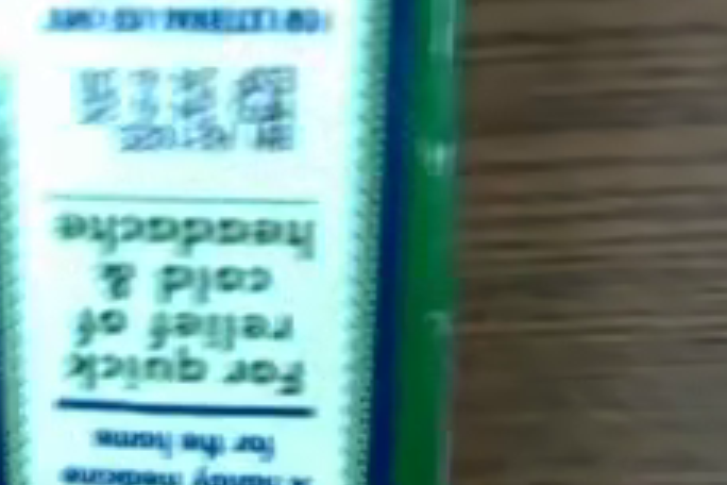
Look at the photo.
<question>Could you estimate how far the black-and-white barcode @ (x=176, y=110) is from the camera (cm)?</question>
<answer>6.4cm</answer>
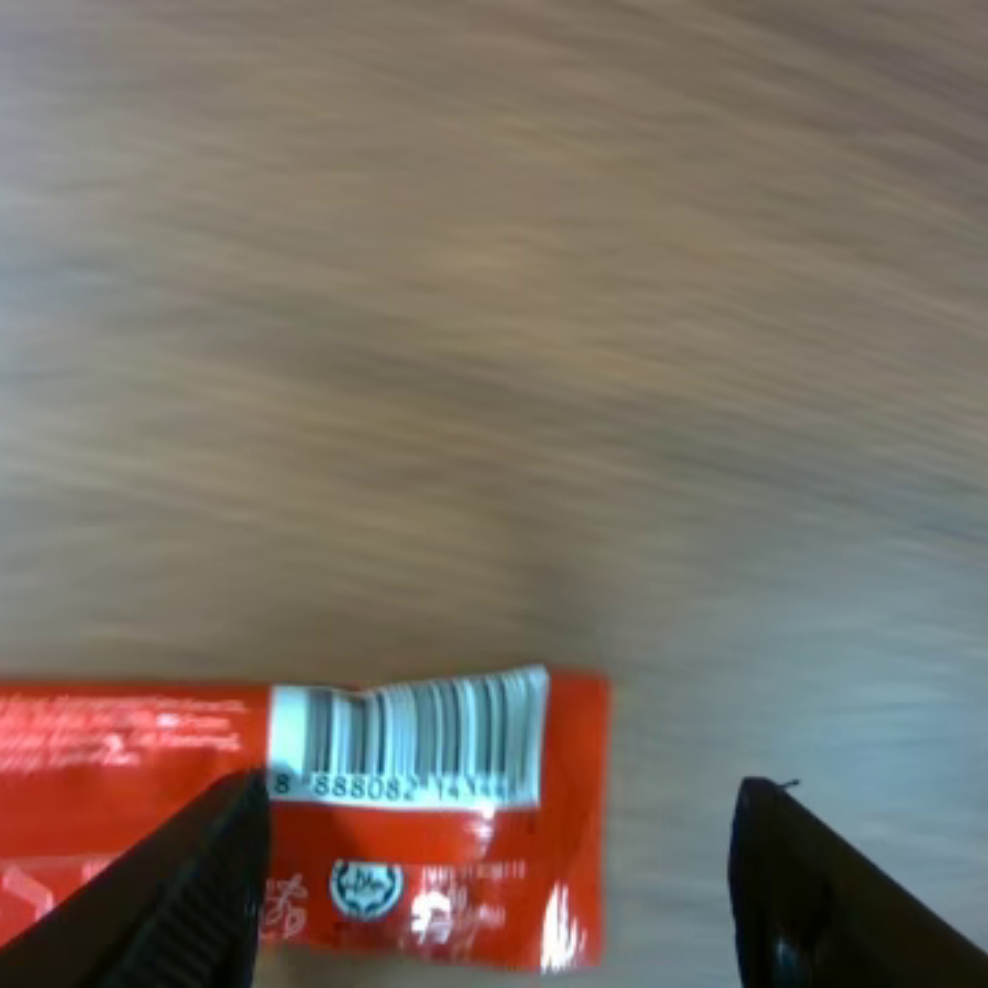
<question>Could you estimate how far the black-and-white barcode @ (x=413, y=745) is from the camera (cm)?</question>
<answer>9.6cm</answer>
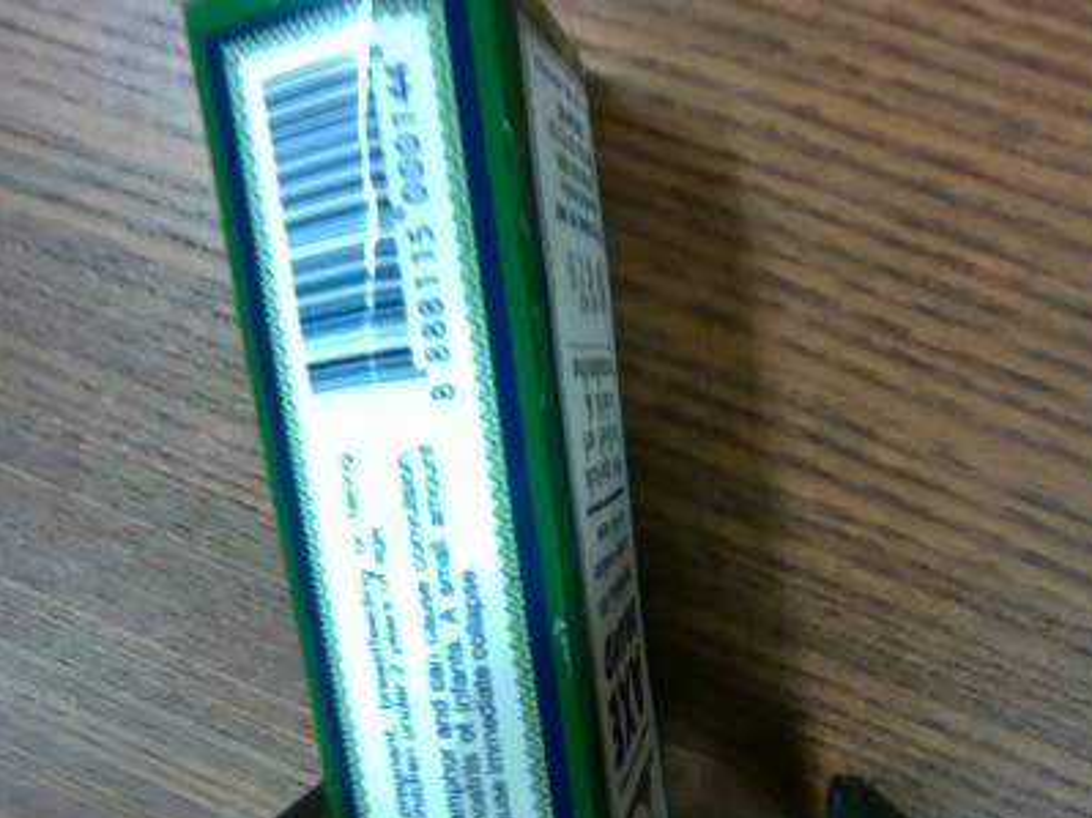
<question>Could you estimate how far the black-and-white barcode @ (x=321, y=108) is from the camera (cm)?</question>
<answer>6.2cm</answer>
